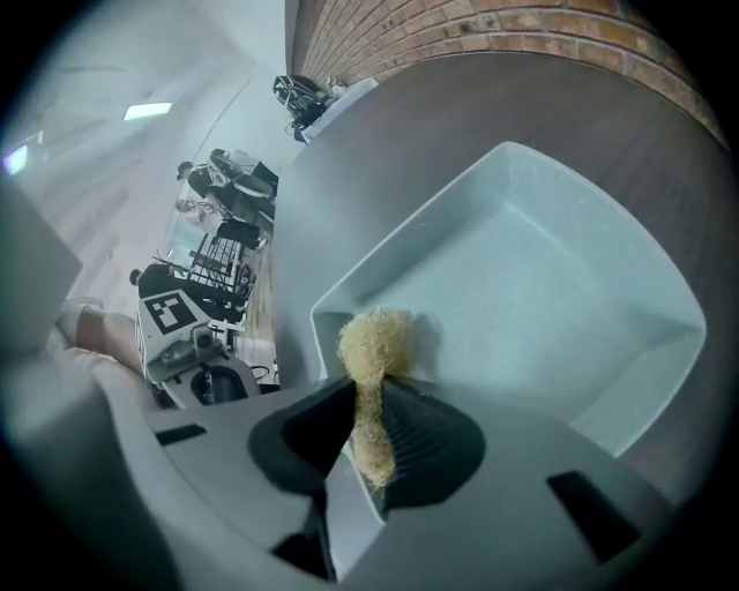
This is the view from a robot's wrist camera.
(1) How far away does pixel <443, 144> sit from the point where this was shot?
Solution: 16.2 cm
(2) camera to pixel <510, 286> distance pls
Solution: 9.4 cm
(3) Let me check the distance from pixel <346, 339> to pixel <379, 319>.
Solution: 2.6 cm
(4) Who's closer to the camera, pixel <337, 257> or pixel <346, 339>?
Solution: pixel <346, 339>
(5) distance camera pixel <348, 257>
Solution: 19.4 cm
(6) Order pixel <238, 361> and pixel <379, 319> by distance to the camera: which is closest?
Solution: pixel <379, 319>
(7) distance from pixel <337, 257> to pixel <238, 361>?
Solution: 18.5 cm
